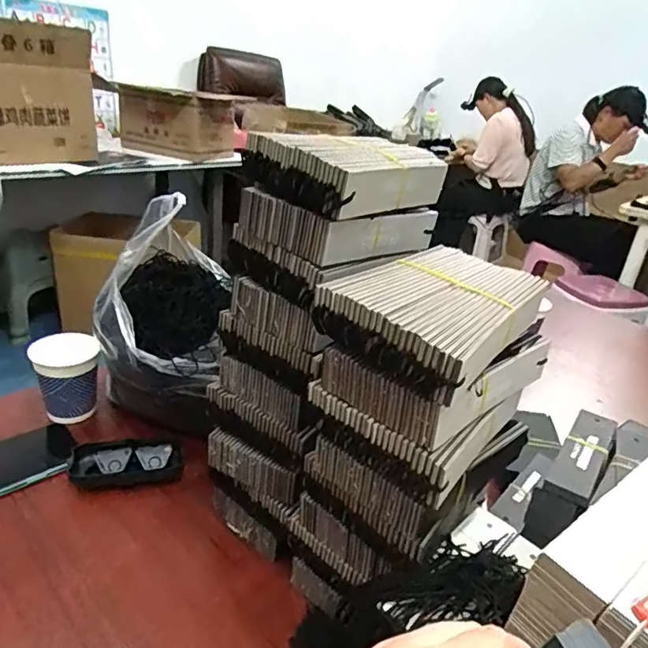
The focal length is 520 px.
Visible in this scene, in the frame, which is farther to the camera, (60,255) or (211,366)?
(60,255)

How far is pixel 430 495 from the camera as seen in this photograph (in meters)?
0.31

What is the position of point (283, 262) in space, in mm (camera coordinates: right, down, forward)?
(-30, -45, 389)

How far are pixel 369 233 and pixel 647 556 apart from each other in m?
0.25

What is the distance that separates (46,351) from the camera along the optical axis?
1.971 feet

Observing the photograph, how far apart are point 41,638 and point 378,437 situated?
0.31 m

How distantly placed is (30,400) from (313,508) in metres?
0.41

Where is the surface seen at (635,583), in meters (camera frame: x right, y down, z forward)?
(0.140, 0.116, 0.234)

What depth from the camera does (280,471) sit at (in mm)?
439

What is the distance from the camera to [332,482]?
0.38 metres

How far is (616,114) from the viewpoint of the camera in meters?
2.40

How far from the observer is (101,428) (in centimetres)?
61.3

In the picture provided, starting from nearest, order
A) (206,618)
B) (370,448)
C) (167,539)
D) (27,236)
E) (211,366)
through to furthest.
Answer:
(370,448) < (206,618) < (167,539) < (211,366) < (27,236)

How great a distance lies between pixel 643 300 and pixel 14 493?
2.28m

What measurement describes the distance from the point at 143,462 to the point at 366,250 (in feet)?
1.12

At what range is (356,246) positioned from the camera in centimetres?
38.1

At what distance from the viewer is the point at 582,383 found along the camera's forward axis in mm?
827

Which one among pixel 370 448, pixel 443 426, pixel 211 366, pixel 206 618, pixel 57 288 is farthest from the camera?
pixel 57 288

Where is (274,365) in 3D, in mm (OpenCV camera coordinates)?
(-39, 33, 419)

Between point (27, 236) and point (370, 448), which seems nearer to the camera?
point (370, 448)

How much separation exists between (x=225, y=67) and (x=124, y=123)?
74.9 centimetres

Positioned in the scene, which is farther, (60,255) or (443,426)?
(60,255)

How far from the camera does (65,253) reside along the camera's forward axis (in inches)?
84.65
